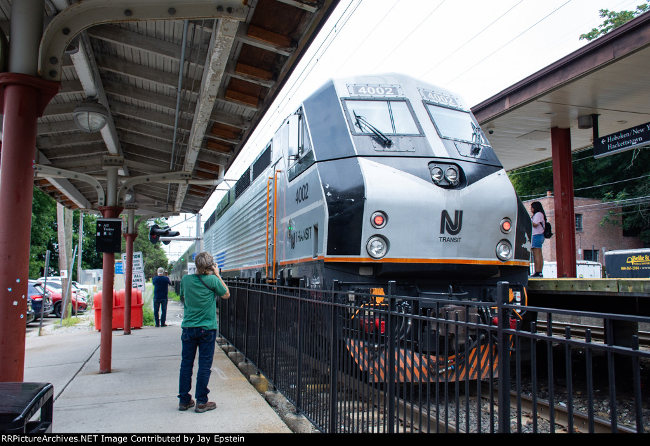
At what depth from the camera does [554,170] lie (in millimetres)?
11500

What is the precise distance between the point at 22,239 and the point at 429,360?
3077 mm

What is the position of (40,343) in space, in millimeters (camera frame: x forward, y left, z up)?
(12125, 6875, -2919)

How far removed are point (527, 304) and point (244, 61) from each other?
16.6 feet

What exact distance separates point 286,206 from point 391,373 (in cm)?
414

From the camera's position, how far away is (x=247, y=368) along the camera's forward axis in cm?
797

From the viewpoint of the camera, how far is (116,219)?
799 centimetres

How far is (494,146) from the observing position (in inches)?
534

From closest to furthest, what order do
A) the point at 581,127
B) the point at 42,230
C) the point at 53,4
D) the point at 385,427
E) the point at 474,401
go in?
1. the point at 385,427
2. the point at 53,4
3. the point at 474,401
4. the point at 581,127
5. the point at 42,230

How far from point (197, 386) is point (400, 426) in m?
2.22

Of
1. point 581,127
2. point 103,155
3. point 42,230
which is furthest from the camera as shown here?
point 42,230

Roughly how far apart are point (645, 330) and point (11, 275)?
12044mm

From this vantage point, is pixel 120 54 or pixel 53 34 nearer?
pixel 53 34

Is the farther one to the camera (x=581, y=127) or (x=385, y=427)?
(x=581, y=127)

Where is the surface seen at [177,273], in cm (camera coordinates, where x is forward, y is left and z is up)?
(4116, 1213, -412)

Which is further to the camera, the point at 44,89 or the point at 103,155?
the point at 103,155

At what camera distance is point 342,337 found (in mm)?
4320

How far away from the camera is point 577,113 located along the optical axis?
10.8 m

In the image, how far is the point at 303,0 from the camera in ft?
14.5

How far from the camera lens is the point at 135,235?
13008 mm

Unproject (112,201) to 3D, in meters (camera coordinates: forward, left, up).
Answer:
(8.16, 3.47, 0.35)

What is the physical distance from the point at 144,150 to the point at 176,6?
6.17m

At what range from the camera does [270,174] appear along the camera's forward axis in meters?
8.62
